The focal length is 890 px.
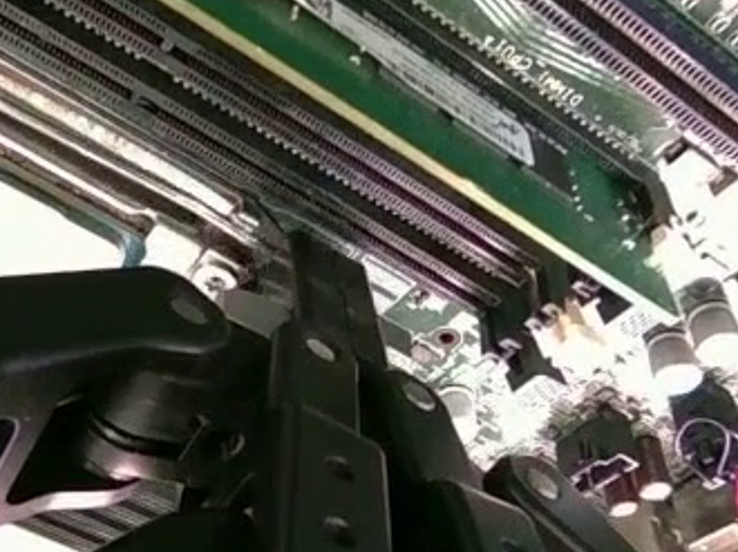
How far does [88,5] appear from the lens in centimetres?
12.5

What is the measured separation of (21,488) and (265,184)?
0.221ft

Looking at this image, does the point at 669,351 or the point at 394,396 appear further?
the point at 669,351

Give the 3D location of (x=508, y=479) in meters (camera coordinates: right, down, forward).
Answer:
(0.018, 0.026, 0.117)

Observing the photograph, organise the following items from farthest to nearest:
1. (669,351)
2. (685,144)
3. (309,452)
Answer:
(669,351)
(685,144)
(309,452)

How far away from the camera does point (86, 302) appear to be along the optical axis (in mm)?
100

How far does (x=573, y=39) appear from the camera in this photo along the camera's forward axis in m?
0.122

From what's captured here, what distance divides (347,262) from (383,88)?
0.046m

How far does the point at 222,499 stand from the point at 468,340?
85 millimetres

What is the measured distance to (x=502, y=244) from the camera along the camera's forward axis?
15.0cm

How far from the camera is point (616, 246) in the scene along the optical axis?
12.5 cm

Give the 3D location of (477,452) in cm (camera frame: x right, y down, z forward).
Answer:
(2.3, 3.8, 19.3)

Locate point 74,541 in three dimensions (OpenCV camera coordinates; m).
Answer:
(-0.075, 0.068, 0.215)

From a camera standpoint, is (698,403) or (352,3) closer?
(352,3)

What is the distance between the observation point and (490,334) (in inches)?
6.06

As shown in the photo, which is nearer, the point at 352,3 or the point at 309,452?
the point at 309,452

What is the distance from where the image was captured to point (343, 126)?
0.137m

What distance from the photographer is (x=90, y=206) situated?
0.145 m

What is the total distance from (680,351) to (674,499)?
0.155 ft

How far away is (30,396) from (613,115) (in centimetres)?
9.5

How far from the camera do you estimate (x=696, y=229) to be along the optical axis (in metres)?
0.154

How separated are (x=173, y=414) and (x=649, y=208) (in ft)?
0.251

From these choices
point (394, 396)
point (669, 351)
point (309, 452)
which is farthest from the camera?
point (669, 351)
